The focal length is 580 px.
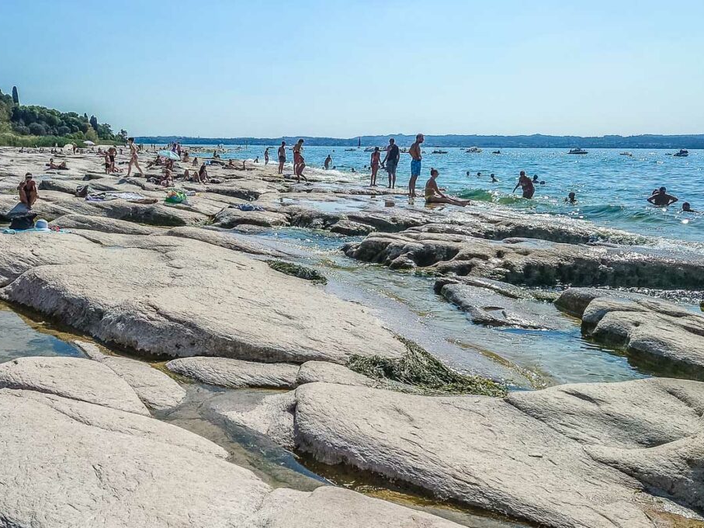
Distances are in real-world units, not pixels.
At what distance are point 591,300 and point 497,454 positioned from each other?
18.0ft

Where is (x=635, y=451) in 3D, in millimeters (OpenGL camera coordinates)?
(2100, -1389, -4295)

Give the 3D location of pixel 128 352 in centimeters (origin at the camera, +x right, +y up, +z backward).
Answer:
(-226, -89, -596)

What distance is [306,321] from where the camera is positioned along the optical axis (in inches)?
262

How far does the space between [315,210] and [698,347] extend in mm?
12288

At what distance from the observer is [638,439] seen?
15.1 ft

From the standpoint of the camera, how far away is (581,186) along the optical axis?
37891 millimetres

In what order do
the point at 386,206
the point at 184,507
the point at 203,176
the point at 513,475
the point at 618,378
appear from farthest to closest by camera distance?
the point at 203,176 → the point at 386,206 → the point at 618,378 → the point at 513,475 → the point at 184,507

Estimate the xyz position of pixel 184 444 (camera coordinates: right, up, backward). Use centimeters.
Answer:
(-112, -121, -393)

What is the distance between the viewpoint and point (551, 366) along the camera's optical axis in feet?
21.6

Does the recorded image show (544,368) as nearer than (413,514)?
No

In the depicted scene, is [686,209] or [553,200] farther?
[553,200]

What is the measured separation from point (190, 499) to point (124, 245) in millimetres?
7540

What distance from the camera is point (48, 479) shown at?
3.21 m

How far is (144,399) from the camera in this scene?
4.84 m

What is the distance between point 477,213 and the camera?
63.3 feet

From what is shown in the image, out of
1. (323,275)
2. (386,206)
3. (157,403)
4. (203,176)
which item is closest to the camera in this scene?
(157,403)

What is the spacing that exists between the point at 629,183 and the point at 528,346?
125 ft

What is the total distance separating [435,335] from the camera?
729cm

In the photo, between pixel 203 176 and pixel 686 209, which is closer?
pixel 686 209

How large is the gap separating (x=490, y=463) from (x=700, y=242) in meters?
15.5

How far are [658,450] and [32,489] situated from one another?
411 centimetres

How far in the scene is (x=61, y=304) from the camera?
686cm
